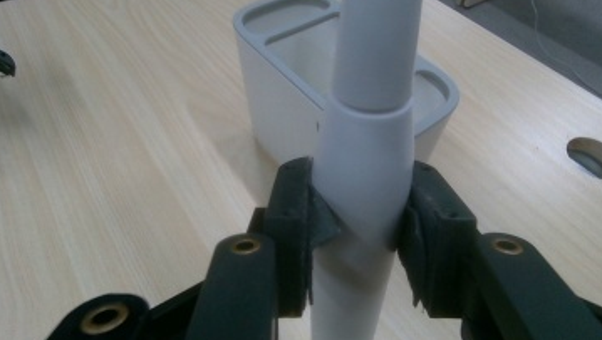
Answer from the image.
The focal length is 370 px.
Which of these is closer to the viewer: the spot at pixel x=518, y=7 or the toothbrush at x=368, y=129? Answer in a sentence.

Out of the spot at pixel x=518, y=7 and the toothbrush at x=368, y=129, closest to the camera is the toothbrush at x=368, y=129.

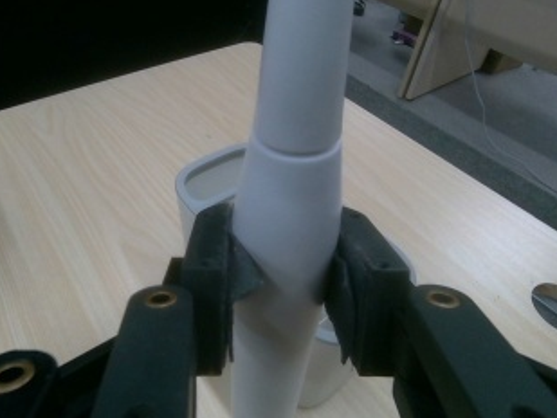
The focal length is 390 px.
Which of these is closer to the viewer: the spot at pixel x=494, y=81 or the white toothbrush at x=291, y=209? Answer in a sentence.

Out of the spot at pixel x=494, y=81 and the white toothbrush at x=291, y=209, closest to the camera is the white toothbrush at x=291, y=209.

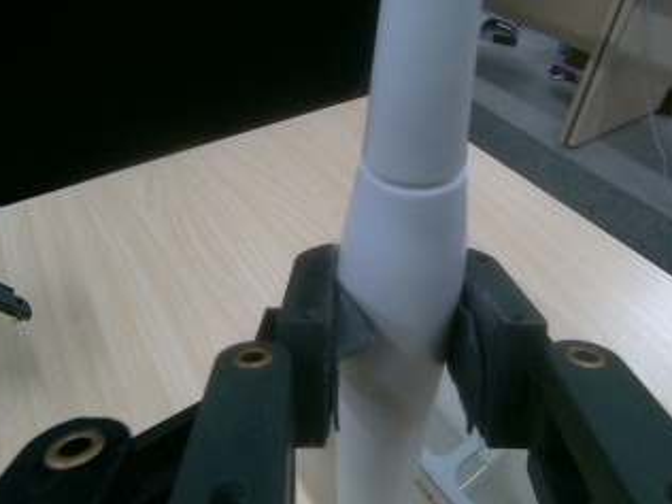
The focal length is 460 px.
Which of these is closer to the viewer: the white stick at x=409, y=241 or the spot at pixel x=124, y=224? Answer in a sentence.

Out of the white stick at x=409, y=241 and the spot at pixel x=124, y=224, closest to the camera is the white stick at x=409, y=241.

